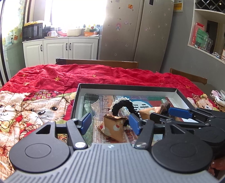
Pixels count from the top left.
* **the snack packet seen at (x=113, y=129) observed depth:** 6.4 inches.
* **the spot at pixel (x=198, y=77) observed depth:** 26.6 inches.
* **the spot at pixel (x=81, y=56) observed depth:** 60.4 inches.
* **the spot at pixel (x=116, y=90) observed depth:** 11.2 inches.
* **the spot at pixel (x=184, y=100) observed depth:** 10.8 inches.
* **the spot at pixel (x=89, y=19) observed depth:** 62.4 inches.
